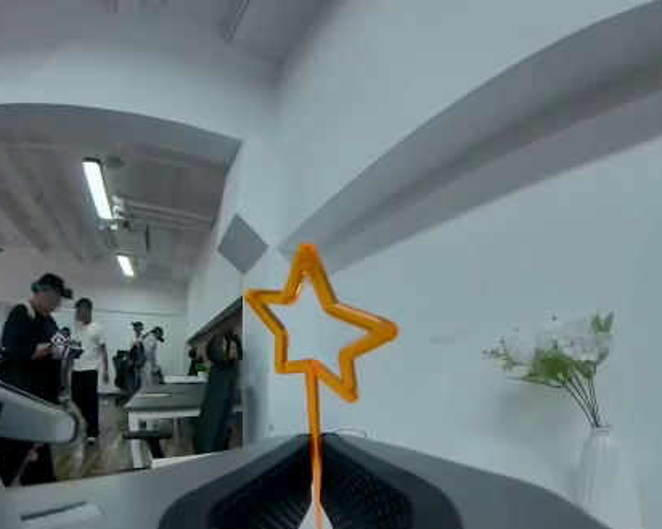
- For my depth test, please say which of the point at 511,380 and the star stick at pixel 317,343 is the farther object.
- Probably the star stick at pixel 317,343.
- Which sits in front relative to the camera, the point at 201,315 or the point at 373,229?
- The point at 373,229 is nearer.
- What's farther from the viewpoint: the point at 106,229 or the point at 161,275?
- The point at 161,275, it's more distant.
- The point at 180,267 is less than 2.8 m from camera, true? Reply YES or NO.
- NO
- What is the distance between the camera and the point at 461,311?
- That's 0.51 m.
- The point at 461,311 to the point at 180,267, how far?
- 5.71 m
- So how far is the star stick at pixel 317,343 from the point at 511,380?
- Just about 0.71 m.
